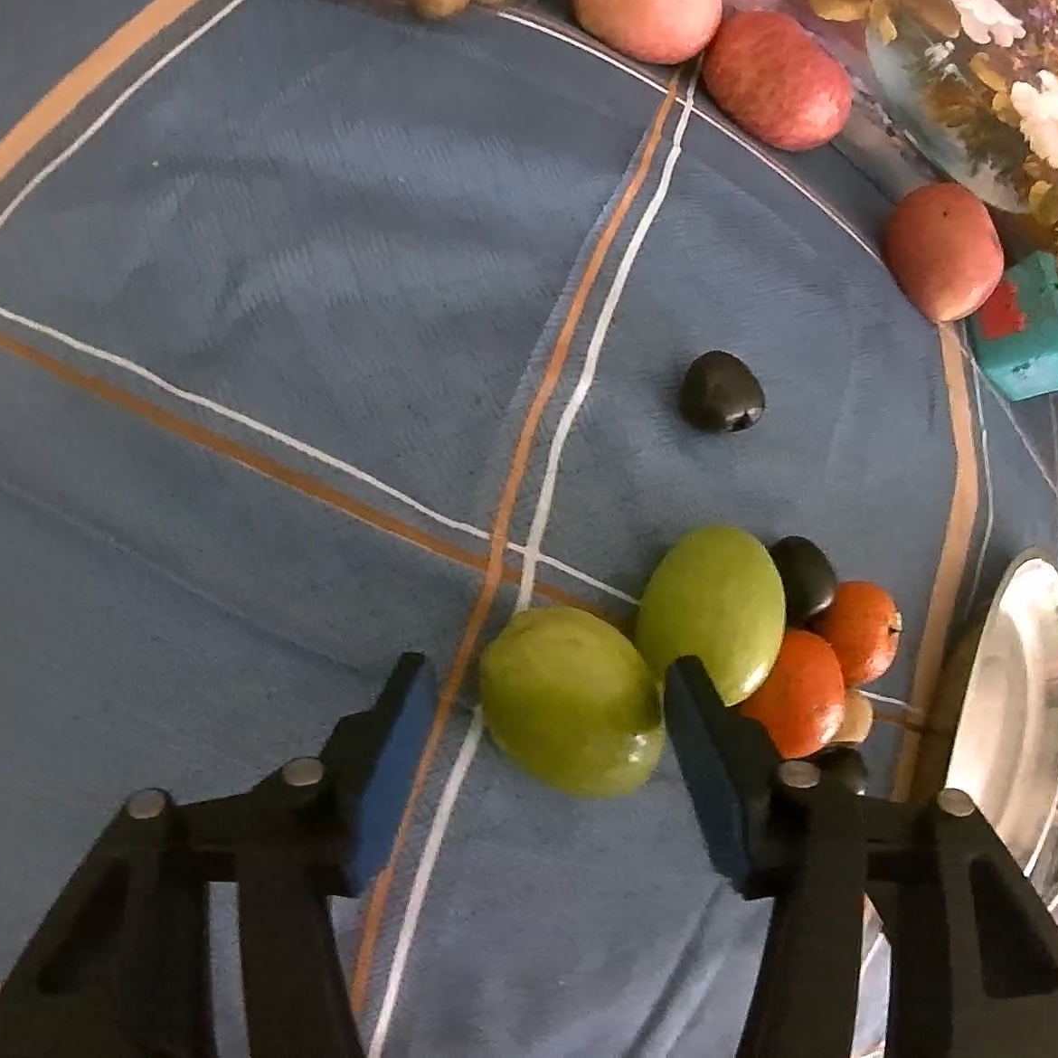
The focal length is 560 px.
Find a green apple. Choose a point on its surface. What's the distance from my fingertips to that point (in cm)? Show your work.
Where the fingertips would meet: at (542, 662), depth ≈ 13.1 cm
Green apple: at (568, 693), depth ≈ 10.8 cm
Forward = object depth - fingertip depth = 10.8 - 13.1 = -2.3 cm
Right of the fingertips ≈ 0.5 cm
Down from the fingertips ≈ 0.0 cm
Total distance = √(forward² + right² + down²) = √((-2.3)² + 0.5² + 0.0²) = 2.4 cm
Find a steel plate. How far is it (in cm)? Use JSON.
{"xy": [999, 729], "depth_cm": 23.2}
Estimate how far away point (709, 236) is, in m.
0.179
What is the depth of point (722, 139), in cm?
19.6
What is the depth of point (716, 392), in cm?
15.3
